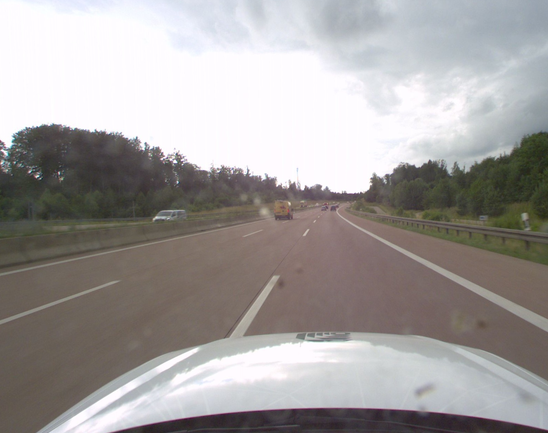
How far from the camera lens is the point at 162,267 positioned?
31.8 feet

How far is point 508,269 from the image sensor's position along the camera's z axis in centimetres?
719

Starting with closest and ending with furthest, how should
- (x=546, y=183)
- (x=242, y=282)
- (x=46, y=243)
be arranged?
(x=242, y=282), (x=46, y=243), (x=546, y=183)

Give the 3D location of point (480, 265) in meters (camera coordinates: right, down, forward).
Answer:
(5.25, 1.24, 7.85)

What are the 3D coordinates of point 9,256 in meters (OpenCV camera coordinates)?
(-7.70, 1.15, 11.09)

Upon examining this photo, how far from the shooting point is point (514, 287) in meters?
5.67

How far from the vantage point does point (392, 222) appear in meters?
28.7

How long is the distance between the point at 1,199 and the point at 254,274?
88.2 metres

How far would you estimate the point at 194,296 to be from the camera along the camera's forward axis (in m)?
6.20

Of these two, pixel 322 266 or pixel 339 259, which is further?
pixel 339 259

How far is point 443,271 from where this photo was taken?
24.1ft

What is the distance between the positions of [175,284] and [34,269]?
17.4ft

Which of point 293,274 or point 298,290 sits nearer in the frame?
point 298,290

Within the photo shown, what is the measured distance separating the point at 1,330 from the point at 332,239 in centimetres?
1312

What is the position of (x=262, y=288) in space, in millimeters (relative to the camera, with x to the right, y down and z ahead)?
(-180, 1375, 6590)

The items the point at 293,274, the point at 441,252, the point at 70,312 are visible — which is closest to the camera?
the point at 70,312

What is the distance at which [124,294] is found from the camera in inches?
264

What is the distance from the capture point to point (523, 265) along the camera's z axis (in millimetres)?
7604

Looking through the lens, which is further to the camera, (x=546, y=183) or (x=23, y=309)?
(x=546, y=183)

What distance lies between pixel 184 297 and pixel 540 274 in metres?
7.42

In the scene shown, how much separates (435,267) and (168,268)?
274 inches

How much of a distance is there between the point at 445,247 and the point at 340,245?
13.4ft

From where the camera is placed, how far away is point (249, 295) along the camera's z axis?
609cm
